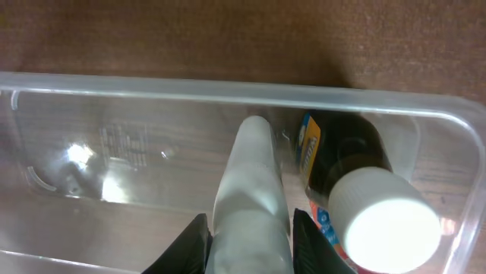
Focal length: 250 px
need to line up on the white-capped bottle at (377, 213), how much each way
Use a full sentence. The planar move that aligns the end effector with the white-capped bottle at (377, 213) is 41 millimetres to the right and 20 millimetres up.
